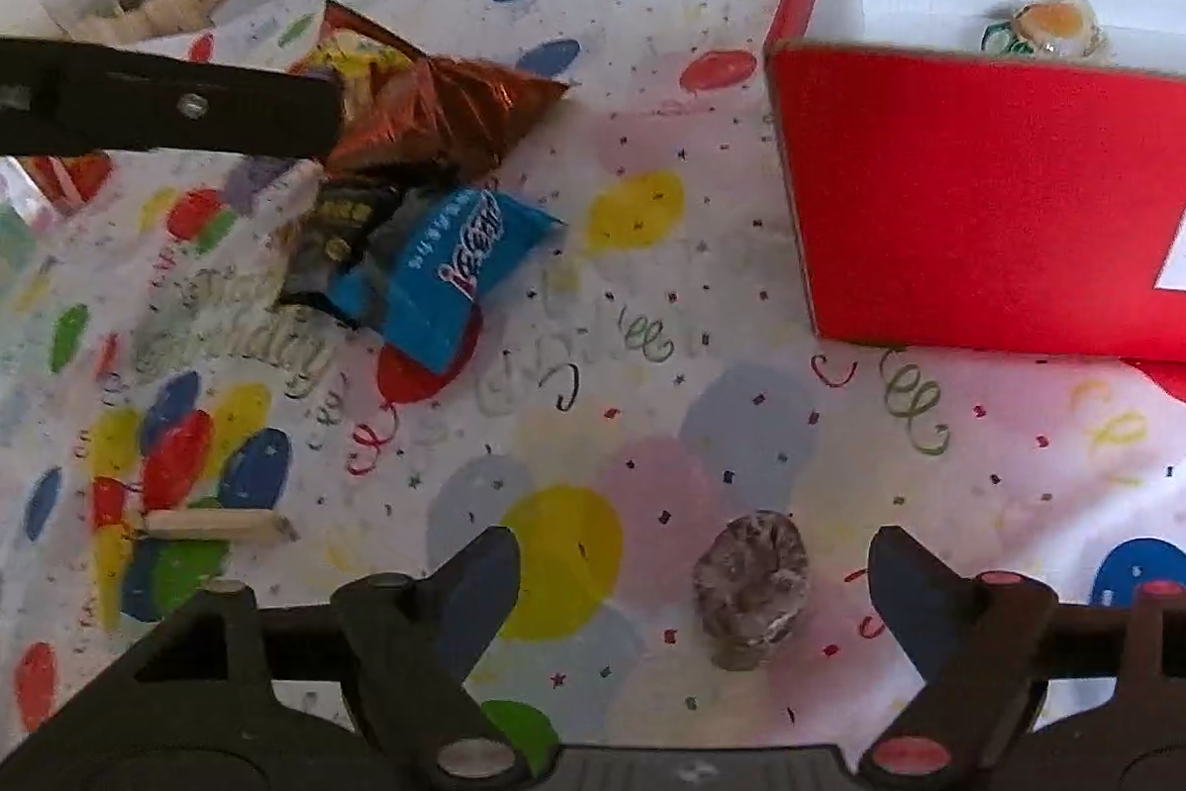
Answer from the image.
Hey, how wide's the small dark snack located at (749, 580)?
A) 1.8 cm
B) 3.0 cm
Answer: B
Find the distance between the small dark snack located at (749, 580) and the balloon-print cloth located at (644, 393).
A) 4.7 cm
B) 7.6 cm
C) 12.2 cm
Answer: B
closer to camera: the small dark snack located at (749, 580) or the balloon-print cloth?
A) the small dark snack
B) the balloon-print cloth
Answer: A
